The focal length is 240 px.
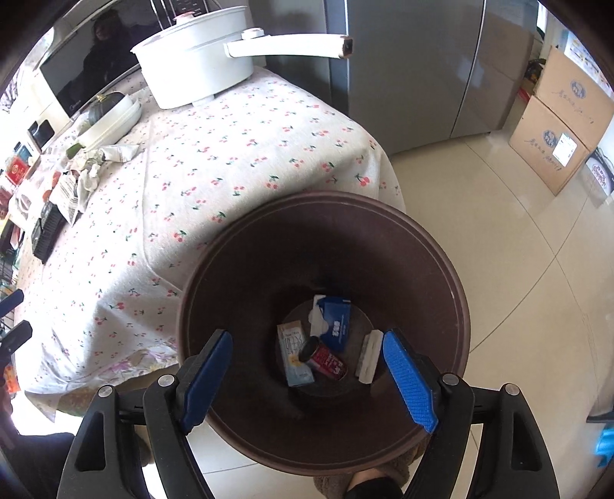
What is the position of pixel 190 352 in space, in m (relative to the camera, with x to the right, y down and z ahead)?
(-0.105, 0.073, 0.183)

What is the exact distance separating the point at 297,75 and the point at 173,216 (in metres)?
0.548

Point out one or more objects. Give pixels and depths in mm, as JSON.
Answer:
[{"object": "blue packet", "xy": [335, 320], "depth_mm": 396}, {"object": "bin", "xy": [238, 268], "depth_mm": 249}, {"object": "pale carton", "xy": [293, 354], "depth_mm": 376}, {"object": "red can", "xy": [324, 361], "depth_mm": 362}]

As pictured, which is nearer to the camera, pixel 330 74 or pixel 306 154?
pixel 306 154

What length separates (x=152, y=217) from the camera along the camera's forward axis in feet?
0.658

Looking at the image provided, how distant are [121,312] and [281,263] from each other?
0.204 m

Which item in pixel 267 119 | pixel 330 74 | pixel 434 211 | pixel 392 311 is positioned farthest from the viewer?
pixel 434 211

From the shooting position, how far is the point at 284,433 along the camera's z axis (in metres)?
0.191

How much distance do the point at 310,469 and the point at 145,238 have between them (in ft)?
0.815

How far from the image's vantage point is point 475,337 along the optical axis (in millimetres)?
413

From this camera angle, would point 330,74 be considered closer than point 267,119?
No

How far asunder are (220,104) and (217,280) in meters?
0.305

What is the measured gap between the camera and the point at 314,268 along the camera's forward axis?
1.099 ft

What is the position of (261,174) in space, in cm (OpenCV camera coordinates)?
(-4.4, -8.9, 20.5)

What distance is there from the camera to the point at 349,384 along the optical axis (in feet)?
1.195

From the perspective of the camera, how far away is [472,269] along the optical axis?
0.470m

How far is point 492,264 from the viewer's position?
0.469m

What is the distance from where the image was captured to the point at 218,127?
0.265m
